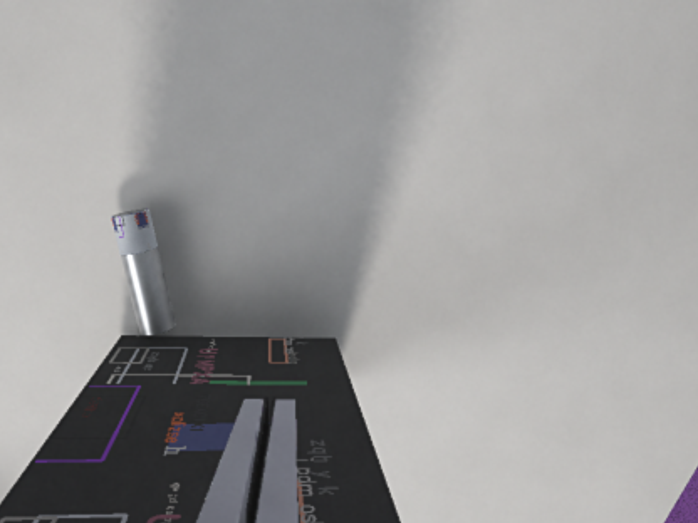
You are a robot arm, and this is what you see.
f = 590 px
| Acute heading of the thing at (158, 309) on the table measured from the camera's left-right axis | 81 deg |
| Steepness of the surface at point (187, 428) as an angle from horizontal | 90 deg |
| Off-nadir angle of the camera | 14 deg |
